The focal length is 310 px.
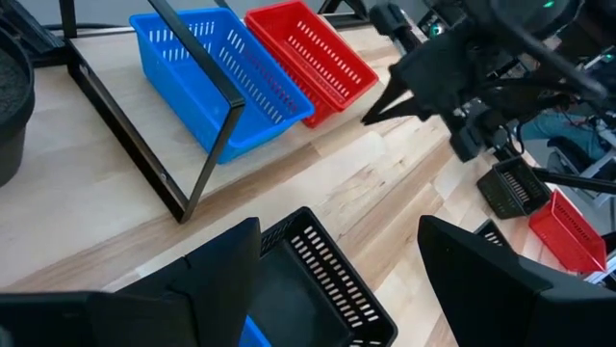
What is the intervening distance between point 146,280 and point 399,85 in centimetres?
29.4

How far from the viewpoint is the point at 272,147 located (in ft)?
1.18

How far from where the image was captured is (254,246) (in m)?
0.10

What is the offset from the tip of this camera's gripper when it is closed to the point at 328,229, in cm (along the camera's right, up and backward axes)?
(1.2, -4.8, -28.5)

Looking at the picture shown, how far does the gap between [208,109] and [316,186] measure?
16.8 centimetres

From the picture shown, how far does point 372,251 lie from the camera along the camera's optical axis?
0.41 meters

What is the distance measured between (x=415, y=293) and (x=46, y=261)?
398 millimetres

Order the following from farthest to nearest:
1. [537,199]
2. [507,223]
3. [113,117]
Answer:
1. [537,199]
2. [507,223]
3. [113,117]

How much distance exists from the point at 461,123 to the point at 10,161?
0.38 metres

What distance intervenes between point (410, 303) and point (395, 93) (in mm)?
265

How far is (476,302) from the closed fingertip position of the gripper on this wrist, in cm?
4.7

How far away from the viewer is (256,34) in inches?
14.08

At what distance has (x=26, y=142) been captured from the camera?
276 millimetres

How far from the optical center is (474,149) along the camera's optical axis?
0.994 ft

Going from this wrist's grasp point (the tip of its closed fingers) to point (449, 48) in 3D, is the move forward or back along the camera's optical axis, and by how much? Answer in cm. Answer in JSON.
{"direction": "forward", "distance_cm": 14.2}

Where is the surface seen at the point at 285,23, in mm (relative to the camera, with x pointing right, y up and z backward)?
(-36, 215, -437)

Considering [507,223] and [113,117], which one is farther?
[507,223]

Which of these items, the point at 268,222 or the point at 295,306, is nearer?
the point at 295,306

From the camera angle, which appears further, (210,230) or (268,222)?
(268,222)

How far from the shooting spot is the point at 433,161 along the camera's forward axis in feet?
1.97

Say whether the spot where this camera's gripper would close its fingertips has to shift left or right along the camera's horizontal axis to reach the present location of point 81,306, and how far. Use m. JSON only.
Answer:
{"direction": "left", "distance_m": 0.036}

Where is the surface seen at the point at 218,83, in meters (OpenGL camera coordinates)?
(-0.054, 0.055, -0.184)

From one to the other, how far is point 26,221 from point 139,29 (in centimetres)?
18.4

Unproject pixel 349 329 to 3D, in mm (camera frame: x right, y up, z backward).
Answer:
(42, -164, -335)

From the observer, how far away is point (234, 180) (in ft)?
1.04

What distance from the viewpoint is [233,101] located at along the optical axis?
180 mm

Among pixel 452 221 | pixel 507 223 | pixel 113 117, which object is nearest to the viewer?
pixel 113 117
